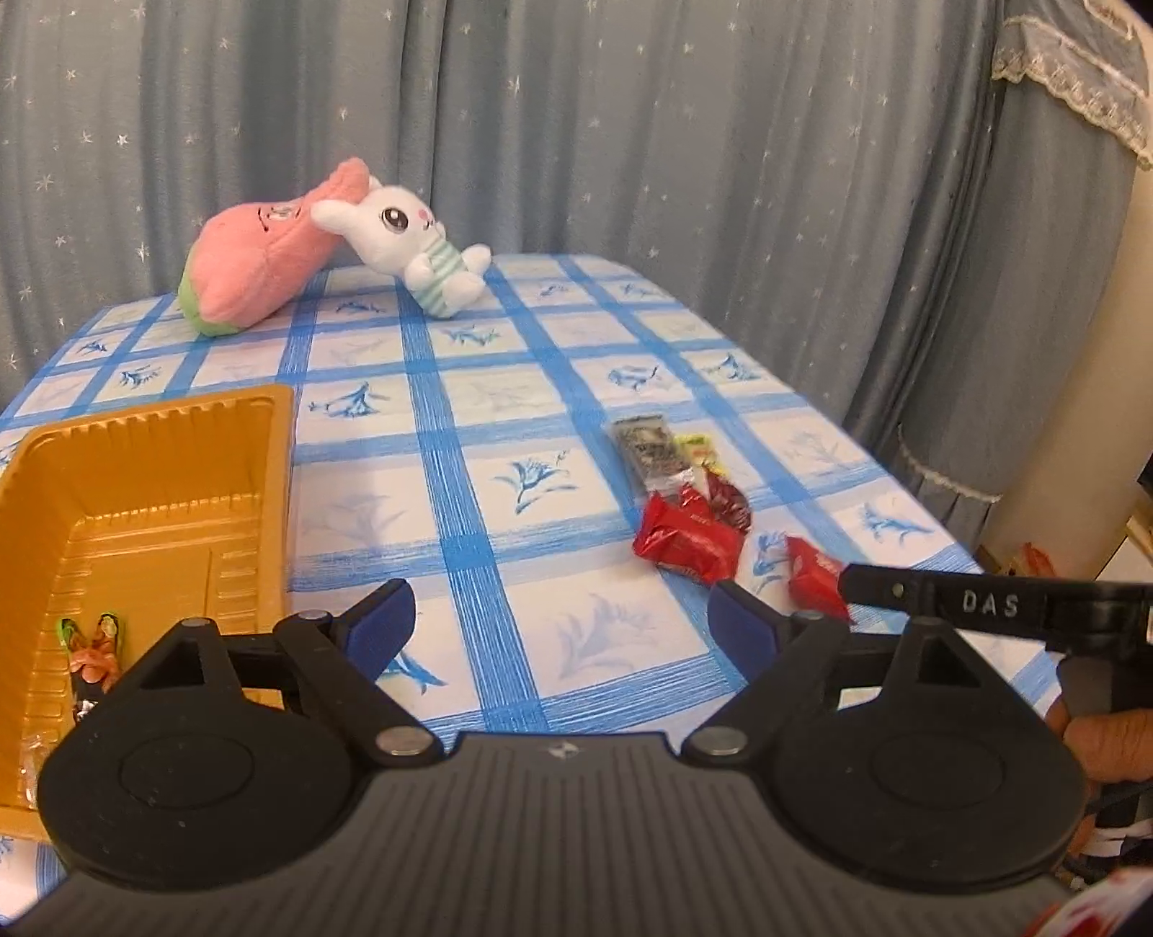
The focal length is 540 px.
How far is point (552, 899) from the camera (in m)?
0.04
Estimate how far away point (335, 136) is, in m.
0.57
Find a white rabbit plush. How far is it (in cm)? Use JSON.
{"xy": [394, 232], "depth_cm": 46.8}
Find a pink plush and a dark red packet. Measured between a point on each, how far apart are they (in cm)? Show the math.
Pink plush: at (258, 251), depth ≈ 44.4 cm
Dark red packet: at (698, 548), depth ≈ 28.2 cm
Difference in the image plane ≈ 45.2 cm
Depth difference = 44.4 - 28.2 = 16.2 cm
Distance = sqrt(difference in the image plane^2 + depth difference^2) = sqrt(45.2^2 + 16.2^2) = 48.0 cm
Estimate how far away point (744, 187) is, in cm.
89.8
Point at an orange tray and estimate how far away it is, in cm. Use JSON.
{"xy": [150, 515], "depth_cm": 27.9}
